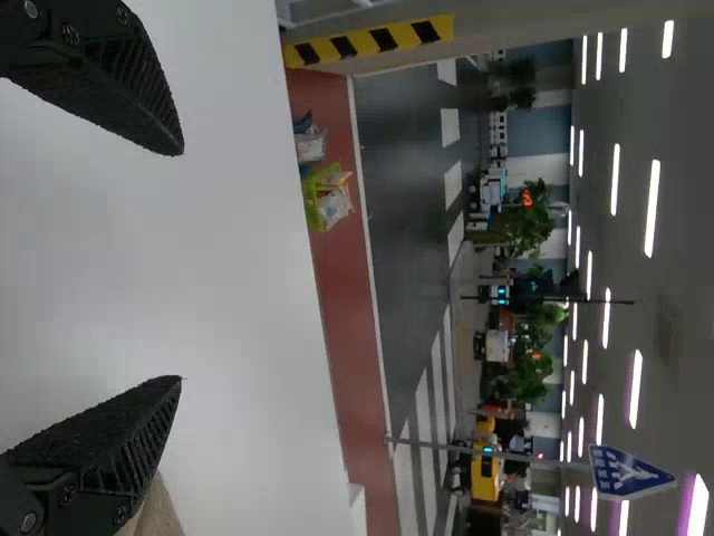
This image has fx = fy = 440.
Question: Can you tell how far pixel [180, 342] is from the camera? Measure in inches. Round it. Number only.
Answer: 14

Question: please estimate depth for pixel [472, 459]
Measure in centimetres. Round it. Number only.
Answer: 692

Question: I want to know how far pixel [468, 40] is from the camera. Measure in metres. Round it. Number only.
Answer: 1.99

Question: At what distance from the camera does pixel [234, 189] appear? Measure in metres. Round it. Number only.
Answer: 0.42

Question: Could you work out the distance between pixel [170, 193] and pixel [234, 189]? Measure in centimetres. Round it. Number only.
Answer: 8

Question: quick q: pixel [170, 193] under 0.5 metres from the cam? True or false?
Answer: true

